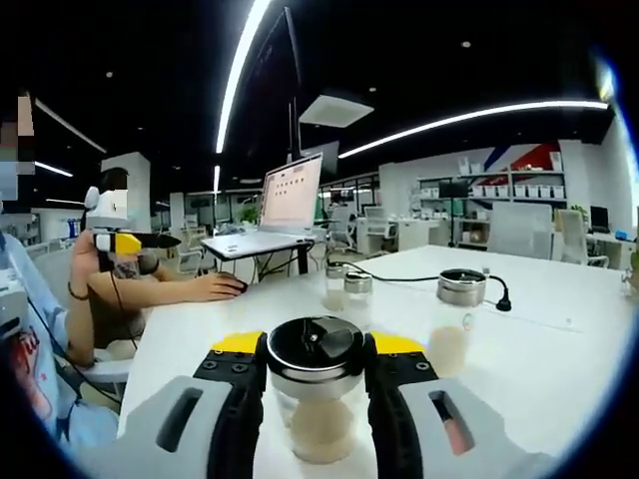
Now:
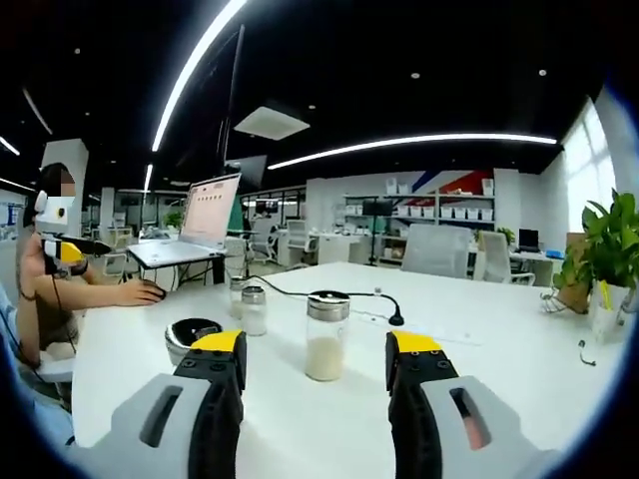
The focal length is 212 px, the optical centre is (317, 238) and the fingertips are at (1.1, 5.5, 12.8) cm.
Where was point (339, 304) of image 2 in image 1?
[476, 285]
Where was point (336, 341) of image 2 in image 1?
[461, 330]
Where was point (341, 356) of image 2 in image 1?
[466, 347]
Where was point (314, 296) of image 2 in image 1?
[444, 276]
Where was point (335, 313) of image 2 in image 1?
[471, 296]
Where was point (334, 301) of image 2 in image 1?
[470, 282]
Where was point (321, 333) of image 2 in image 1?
[447, 321]
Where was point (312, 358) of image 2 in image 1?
[433, 350]
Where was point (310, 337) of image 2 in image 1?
[435, 326]
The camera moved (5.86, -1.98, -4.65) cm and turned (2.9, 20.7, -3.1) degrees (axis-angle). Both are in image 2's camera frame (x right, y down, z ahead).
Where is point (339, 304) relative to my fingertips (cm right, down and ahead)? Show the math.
In image 1: (476, 285)
Lens distortion: too large to triangulate
Estimated depth ~ 24.1 cm
Right of the camera ~ 2.7 cm
Down from the camera ~ 7.9 cm
From the fingertips = (right, down, depth) - fingertips = (2.7, 7.9, 24.1) - (1.1, 5.5, 12.8) = (1.6, 2.4, 11.3) cm
If I closed now, would that point be between the fingertips? no
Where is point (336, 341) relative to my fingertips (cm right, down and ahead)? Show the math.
In image 1: (461, 330)
Lens distortion: too large to triangulate
Estimated depth ~ 24.7 cm
Right of the camera ~ 2.5 cm
Down from the camera ~ 13.2 cm
From the fingertips = (right, down, depth) - fingertips = (2.5, 13.2, 24.7) - (1.1, 5.5, 12.8) = (1.4, 7.7, 11.9) cm
If I closed now, would that point be between the fingertips? no
